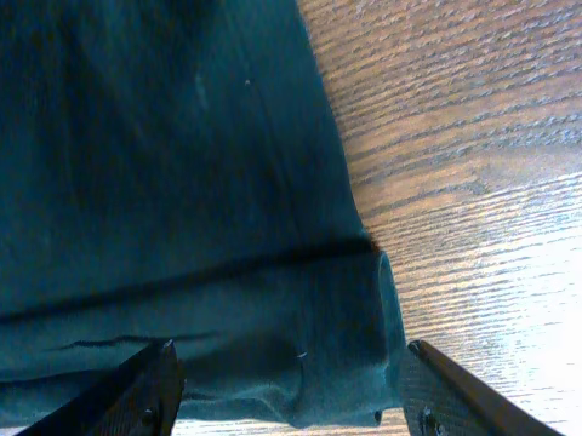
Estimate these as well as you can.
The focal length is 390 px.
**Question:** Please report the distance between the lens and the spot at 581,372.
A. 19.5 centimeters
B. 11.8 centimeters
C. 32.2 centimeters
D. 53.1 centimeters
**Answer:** B

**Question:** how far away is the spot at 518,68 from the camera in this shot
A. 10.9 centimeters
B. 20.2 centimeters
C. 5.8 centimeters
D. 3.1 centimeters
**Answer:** A

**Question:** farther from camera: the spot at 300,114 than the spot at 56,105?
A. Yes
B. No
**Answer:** B

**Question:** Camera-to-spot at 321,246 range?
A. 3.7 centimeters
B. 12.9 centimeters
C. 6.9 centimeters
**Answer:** B

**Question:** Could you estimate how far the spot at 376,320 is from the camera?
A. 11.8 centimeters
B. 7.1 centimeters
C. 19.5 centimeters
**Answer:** A

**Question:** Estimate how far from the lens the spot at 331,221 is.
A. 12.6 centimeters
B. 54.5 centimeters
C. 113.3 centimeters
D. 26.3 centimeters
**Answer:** A

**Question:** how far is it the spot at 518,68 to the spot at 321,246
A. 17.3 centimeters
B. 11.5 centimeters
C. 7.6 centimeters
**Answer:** C

